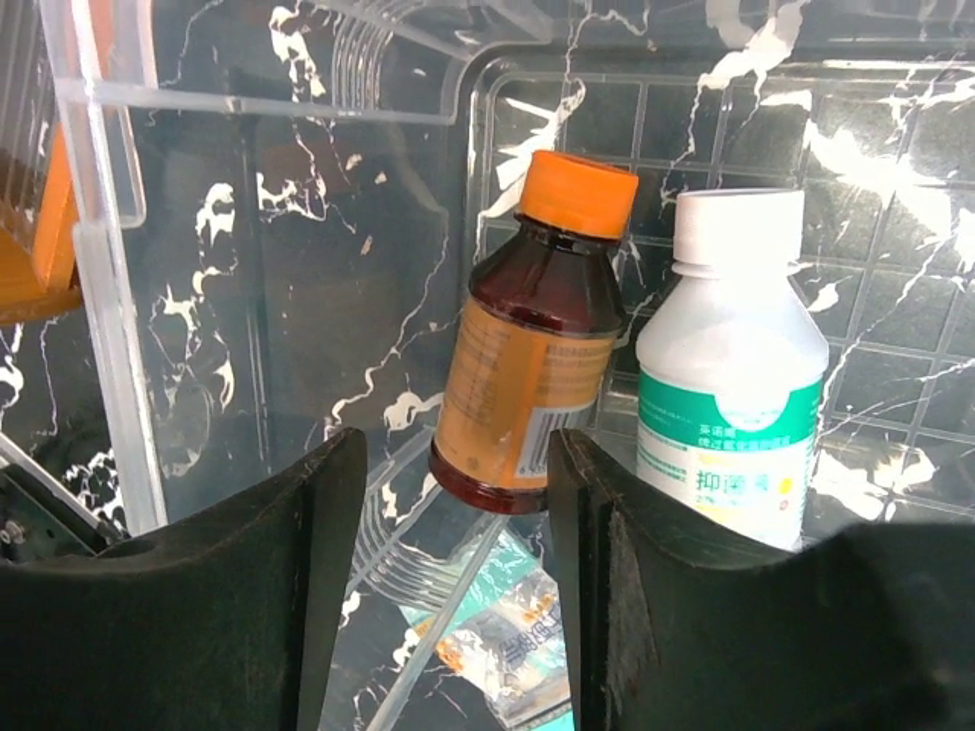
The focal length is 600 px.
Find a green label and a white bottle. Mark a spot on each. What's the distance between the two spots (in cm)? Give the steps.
Green label: pixel (750, 419), depth ≈ 14.1 cm
White bottle: pixel (733, 354), depth ≈ 14.1 cm
Gap across the image ≈ 1.6 cm
Depth gap = 14.1 - 14.1 = 0.0 cm
Distance = √(gap across the image² + depth gap²) = √(1.6² + 0.0²) = 1.6 cm
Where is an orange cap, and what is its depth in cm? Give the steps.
Pixel: (573, 194)
Edge pixels: (525, 180), (629, 209)
Span in the image = √((629 - 525)² + (209 - 180)²) = 108 px
True span ≈ 2.7 cm
Depth = focal length × true span / span in the image = 600 × 2.7 / 108 = 15.0 cm
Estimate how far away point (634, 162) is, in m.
0.172
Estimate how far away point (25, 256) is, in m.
0.251
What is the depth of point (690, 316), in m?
0.142
